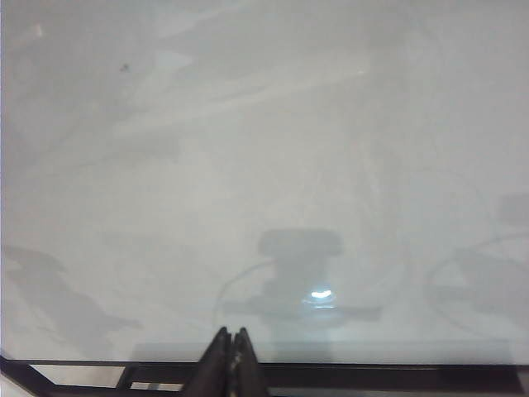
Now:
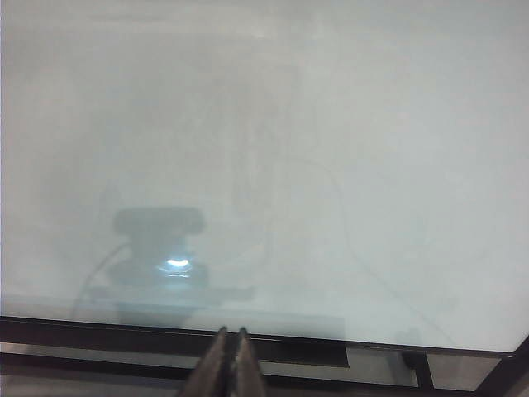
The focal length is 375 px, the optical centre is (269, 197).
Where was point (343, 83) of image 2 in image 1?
[441, 128]
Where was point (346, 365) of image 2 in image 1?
[521, 392]
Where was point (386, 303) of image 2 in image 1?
out of view
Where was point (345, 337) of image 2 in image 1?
[514, 361]
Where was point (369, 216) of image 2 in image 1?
[505, 240]
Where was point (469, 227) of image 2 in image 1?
out of view
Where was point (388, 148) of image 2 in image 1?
[507, 173]
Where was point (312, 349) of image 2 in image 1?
[477, 378]
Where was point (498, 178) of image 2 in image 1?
out of view
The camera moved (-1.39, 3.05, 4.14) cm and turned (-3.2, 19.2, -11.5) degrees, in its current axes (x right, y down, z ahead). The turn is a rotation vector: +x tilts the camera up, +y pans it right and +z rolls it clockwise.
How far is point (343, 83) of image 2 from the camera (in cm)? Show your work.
Same point in image 1: (441, 128)
Lens distortion: small
With the camera's turn undone = (441, 128) rotated by (3.2, -19.2, 11.5) degrees = (317, 134)
Shift in y = 134 - 83 = 51 px
Pixels from centre = 134 - 197 = -63 px
Depth = (focal length * move down - pixels from centre * move ahead) / shift = (375 * 3.05 - (-63) * 4.14) / 51 = (1143.75 - (-260.82)) / 51 = 1404.57 / 51 = 27.5 cm
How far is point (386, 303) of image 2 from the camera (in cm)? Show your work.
Same point in image 1: out of view, so can't triangulate
Estimated depth ≈ 45.5 cm
